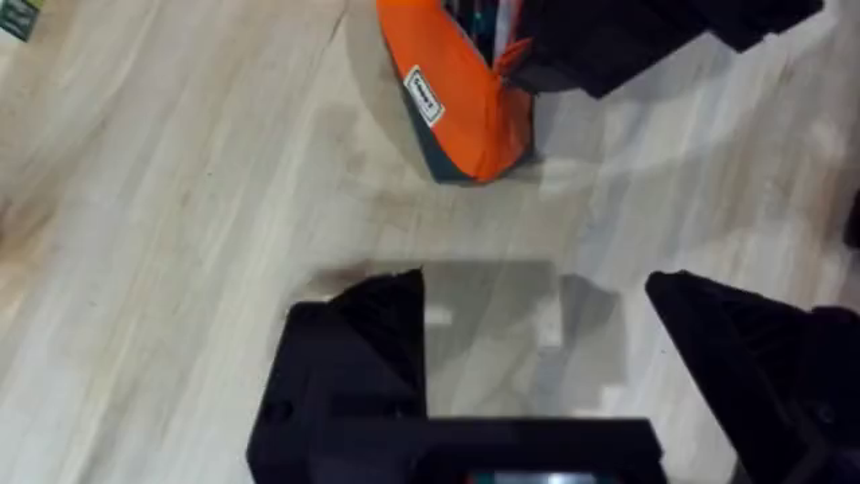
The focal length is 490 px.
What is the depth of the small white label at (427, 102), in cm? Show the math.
True size ≈ 3.8 cm
Opposite edges: (409, 73), (439, 120)
Apparent size = √((439 - 409)² + (120 - 73)²) = 56 px
Depth = focal length × true size / apparent size = 490 × 3.8 / 56 = 33.2 cm
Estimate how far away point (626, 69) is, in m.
0.189
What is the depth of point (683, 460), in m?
0.338
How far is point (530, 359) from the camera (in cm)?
34.9
